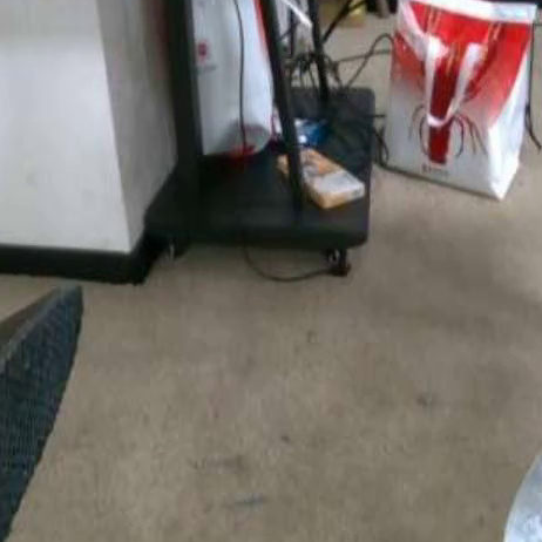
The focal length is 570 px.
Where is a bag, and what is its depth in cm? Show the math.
Pixel: (460, 49)
Edges: (391, 82), (527, 99)
Size in pixels = √((527 − 391)² + (99 − 82)²) = 137 px
Actual size ≈ 29.0 cm
Distance from the camera = focal length × actual size / size in pixels = 570 × 29.0 / 137 = 120.7 cm
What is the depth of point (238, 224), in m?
1.039
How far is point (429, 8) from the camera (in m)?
1.219
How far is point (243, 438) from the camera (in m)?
0.765
